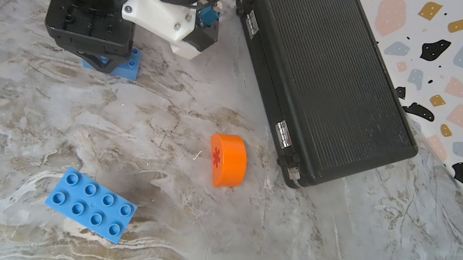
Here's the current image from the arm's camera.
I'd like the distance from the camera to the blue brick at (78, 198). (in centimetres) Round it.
21 cm.

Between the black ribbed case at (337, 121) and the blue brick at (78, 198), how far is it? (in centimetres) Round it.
32 cm.

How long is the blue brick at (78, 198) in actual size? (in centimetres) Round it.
6 cm.

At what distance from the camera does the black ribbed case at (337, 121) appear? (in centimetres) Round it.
34 cm.

